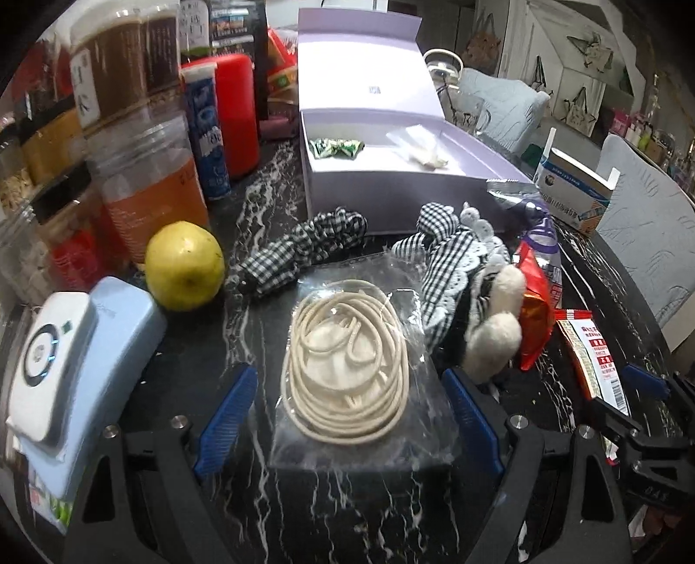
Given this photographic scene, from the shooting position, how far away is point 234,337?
0.486 feet

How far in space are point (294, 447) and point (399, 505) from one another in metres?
0.058

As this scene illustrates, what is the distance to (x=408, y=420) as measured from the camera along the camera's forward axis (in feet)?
0.402

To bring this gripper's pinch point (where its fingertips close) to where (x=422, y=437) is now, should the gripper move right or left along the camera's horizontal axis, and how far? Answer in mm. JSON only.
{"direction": "right", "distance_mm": 39}

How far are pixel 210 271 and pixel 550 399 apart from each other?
22.7 cm

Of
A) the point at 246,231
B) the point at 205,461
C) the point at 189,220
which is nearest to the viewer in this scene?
the point at 205,461

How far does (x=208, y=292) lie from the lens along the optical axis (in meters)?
0.143

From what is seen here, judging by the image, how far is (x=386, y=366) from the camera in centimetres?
11.2

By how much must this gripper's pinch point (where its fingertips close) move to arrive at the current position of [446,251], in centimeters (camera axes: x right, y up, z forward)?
(5.3, 5.7, 0.2)

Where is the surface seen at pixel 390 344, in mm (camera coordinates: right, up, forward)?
(20, -23, 116)

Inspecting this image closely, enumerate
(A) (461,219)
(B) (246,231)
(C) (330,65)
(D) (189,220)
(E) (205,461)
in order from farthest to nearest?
(C) (330,65)
(B) (246,231)
(D) (189,220)
(A) (461,219)
(E) (205,461)

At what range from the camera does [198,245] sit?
0.439ft

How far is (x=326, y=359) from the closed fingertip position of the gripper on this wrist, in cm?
1.2

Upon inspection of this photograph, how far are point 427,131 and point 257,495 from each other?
415 millimetres

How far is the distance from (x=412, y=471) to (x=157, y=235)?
192mm

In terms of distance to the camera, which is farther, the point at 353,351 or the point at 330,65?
the point at 330,65

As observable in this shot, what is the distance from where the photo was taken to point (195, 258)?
130 mm

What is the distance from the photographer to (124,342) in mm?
108

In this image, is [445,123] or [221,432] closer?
[221,432]

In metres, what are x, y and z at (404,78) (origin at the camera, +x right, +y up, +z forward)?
(0.094, 0.348, 0.320)

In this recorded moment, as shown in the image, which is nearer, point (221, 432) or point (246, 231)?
point (221, 432)

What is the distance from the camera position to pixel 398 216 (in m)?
0.204

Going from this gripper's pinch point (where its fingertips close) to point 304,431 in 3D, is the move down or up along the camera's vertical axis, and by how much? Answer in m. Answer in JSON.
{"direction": "down", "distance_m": 0.031}

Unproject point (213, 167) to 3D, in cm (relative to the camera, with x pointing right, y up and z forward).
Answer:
(-13.1, 12.5, 22.0)

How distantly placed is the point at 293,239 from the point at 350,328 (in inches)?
2.92

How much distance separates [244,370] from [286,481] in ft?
0.189

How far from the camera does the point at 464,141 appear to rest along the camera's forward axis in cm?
30.1
